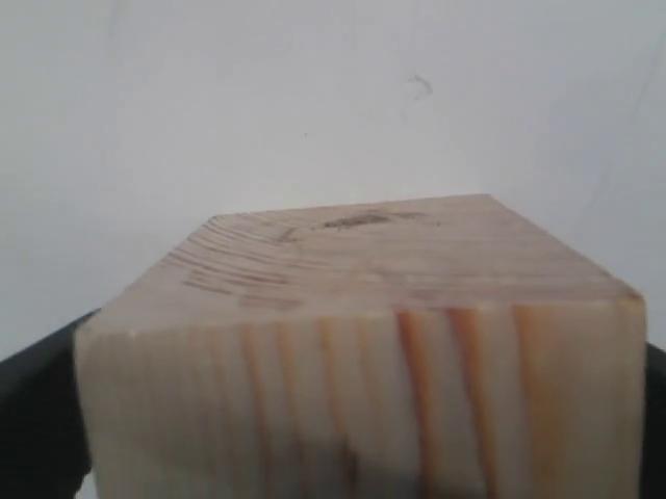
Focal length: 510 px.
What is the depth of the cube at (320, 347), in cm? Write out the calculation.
Actual size ≈ 7.9 cm
Edge pixels: (75, 347), (645, 347)
Size in pixels = 645 − 75 = 570 px
Distance from the camera = focal length × actual size / size in pixels = 510 × 7.9 / 570 = 7.1 cm
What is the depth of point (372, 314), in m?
0.071
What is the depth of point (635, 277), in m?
0.148
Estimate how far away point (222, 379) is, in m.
0.073
